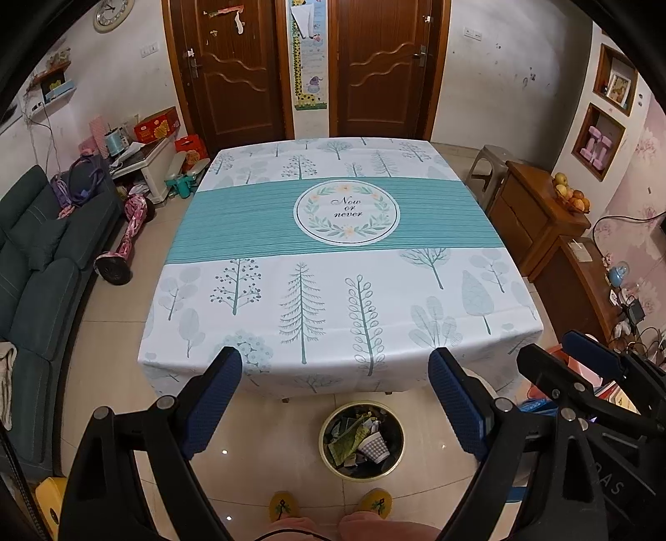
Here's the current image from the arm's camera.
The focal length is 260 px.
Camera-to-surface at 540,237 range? about 95.1 cm
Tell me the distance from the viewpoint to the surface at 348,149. about 62.7 cm
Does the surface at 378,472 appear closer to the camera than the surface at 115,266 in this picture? yes
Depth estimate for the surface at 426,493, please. about 63.7 cm
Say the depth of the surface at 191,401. about 7.3 cm
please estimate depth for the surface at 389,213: about 46.6 cm
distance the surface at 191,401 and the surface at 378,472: about 71.3 cm
